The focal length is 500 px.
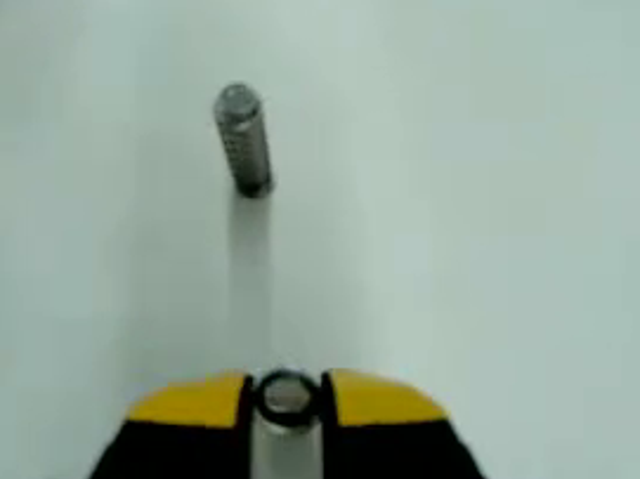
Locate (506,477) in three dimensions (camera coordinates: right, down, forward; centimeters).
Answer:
(6.8, 9.0, 15.8)

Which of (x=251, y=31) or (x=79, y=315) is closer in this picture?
(x=79, y=315)

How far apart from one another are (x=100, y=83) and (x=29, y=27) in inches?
2.87

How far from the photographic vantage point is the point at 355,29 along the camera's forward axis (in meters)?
0.225

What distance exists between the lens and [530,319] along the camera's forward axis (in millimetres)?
179

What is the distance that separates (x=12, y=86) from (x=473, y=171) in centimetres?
22.7

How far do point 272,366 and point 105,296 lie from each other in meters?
0.069

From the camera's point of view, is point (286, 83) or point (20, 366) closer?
point (20, 366)

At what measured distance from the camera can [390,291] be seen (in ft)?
0.599

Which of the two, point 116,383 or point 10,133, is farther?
point 10,133

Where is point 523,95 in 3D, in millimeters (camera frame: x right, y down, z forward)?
(98, -64, 214)

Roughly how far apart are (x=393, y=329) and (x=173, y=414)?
105 mm

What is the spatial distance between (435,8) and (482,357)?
0.173 meters

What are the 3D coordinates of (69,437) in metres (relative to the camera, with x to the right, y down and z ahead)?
(-0.089, 0.078, 0.158)

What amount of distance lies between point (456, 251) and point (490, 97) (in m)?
0.078

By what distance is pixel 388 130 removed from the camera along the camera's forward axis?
206 mm

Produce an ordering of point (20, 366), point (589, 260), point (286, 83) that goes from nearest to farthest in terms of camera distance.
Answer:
point (20, 366)
point (589, 260)
point (286, 83)

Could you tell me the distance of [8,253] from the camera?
0.594ft

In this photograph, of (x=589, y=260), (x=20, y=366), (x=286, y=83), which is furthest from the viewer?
(x=286, y=83)

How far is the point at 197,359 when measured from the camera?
0.172 meters

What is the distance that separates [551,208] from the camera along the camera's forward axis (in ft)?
0.638

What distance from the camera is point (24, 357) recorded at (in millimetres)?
167

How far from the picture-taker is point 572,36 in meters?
0.229
